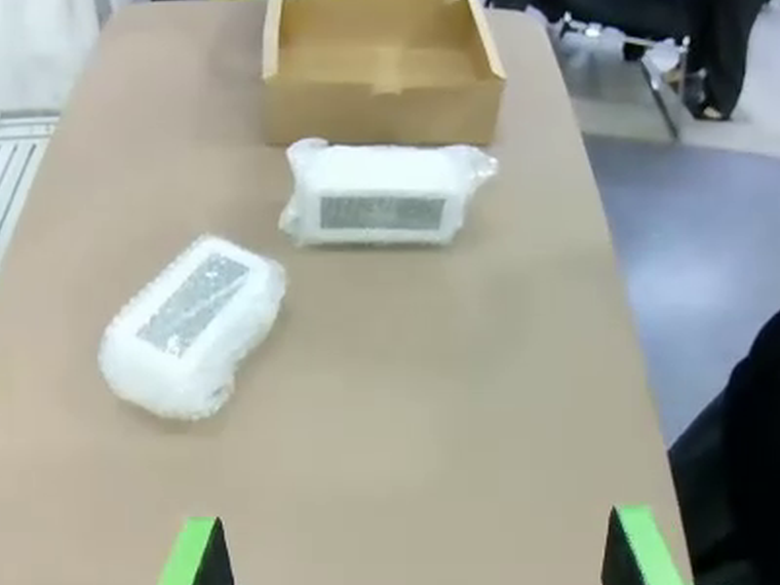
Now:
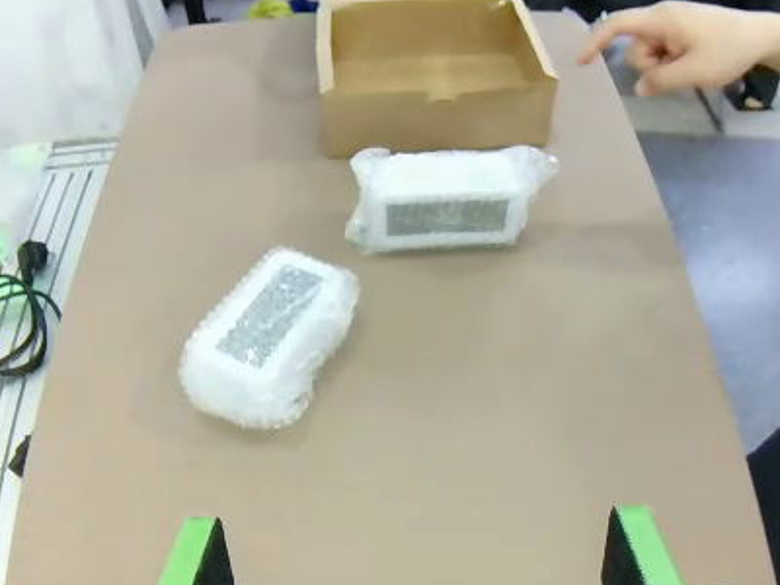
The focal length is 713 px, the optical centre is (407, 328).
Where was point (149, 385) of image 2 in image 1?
[72, 367]
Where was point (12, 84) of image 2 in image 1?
out of view
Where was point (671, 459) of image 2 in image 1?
[594, 471]
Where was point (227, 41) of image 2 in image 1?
[179, 20]
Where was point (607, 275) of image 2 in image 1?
[541, 281]
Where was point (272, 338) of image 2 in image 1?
[193, 327]
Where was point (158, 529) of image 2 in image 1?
[73, 515]
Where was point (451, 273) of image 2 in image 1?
[382, 270]
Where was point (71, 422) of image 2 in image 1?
out of view
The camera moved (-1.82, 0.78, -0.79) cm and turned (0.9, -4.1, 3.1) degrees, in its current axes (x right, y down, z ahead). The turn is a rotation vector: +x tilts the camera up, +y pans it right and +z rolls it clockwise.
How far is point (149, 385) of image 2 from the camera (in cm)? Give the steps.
In image 1: (72, 367)
Lens distortion: too large to triangulate
Depth by eye ≈ 57.8 cm
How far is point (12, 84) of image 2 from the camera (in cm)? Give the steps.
In image 1: out of view, so can't triangulate
Depth by eye ≈ 179.1 cm
